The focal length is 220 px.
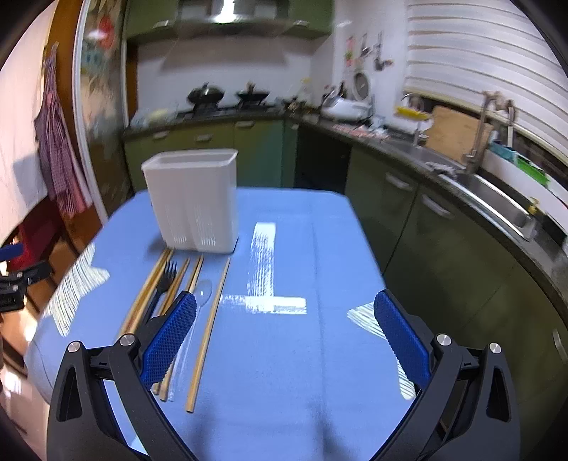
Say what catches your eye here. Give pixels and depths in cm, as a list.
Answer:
- blue bench [284,355]: 23.4 cm
- chopsticks [207,330]: 25.1 cm
- white holder [194,199]: 28.8 cm

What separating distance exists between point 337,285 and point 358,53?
6.086ft

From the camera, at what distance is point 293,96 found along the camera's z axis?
194.3 centimetres

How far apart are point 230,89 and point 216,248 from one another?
78.47 inches

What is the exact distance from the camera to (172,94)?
60.43 inches

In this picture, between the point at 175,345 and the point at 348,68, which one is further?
the point at 348,68

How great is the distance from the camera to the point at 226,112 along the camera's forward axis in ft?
4.980

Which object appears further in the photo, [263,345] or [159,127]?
[159,127]

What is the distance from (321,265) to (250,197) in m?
0.270

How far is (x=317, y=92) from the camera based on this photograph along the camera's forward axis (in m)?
1.782

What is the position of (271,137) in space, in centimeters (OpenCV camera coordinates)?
(-8.7, -76.9, 162.7)

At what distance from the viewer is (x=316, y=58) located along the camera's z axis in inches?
64.24

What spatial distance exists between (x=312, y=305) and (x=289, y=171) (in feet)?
4.917

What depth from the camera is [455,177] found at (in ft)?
1.790

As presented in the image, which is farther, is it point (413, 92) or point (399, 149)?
point (413, 92)

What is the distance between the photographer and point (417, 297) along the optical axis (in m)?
0.666

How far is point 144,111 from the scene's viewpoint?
1388mm

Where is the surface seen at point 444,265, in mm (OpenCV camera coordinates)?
(506, 99, 538)
